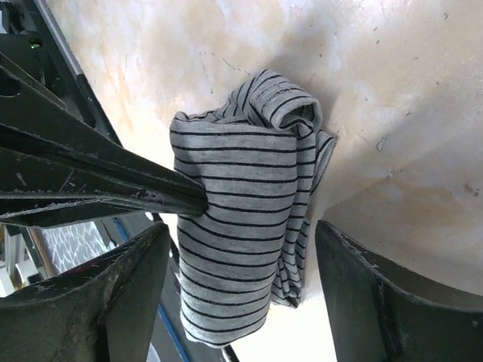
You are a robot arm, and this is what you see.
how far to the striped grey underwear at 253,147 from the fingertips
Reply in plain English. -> The fingertips are 4.3 cm from the striped grey underwear at 253,147.
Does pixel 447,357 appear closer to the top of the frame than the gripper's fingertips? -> No.
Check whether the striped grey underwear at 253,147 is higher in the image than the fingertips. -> Yes.
